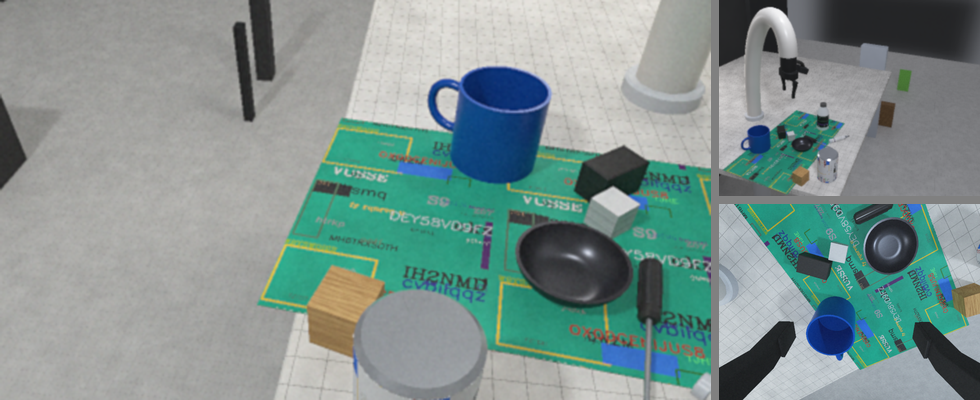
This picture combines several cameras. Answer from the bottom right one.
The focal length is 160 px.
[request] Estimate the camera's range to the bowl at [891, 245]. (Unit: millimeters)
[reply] About 297 mm
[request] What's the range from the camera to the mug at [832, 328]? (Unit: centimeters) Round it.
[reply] About 37 cm
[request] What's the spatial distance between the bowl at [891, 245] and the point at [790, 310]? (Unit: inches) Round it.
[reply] About 10 in
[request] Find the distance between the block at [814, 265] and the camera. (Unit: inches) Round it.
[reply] About 11 in
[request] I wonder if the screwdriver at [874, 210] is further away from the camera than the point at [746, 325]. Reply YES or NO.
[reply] NO
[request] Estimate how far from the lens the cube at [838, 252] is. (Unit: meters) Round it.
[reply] About 0.28 m
